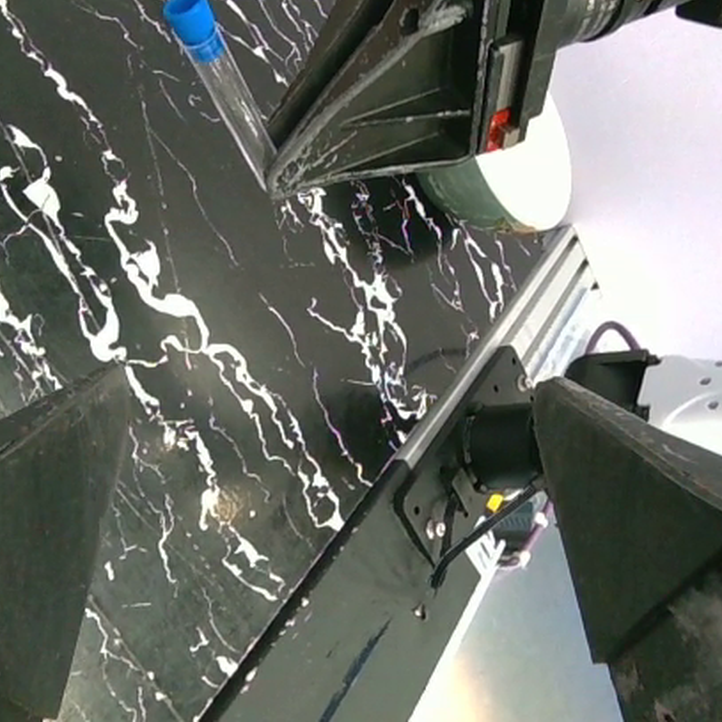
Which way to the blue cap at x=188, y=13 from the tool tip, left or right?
Left!
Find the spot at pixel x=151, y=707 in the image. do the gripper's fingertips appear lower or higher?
The gripper's fingertips are higher in the image.
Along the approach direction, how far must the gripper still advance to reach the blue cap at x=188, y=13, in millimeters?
Estimated 111 mm.
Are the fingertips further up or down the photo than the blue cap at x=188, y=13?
In the photo, the fingertips appear further down.
